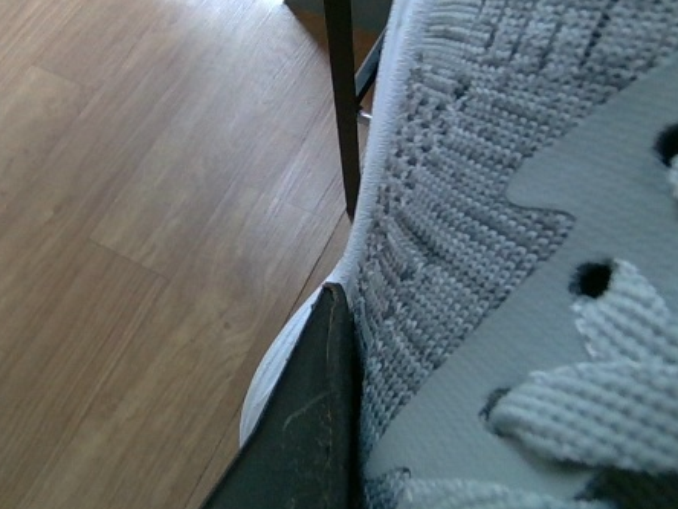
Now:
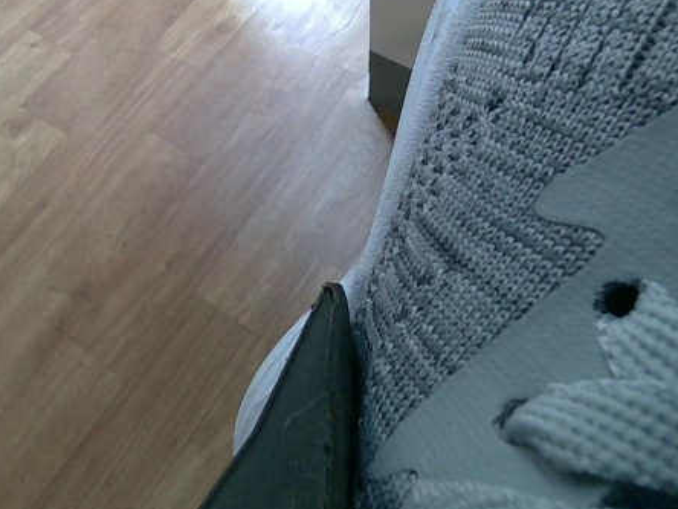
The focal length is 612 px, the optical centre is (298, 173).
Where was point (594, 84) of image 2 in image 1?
moved
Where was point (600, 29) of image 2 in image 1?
moved
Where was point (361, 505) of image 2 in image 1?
on the gripper
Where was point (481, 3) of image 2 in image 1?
moved
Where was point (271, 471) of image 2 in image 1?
on the gripper
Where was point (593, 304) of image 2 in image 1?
on the gripper
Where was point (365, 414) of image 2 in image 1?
on the gripper
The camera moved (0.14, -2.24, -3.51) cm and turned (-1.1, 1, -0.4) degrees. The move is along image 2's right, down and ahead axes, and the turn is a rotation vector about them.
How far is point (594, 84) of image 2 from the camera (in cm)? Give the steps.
Same point in image 1: it moved, so can't triangulate
Depth: about 6.6 cm
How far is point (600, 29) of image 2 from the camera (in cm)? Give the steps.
Same point in image 1: it moved, so can't triangulate
Depth: about 6.8 cm
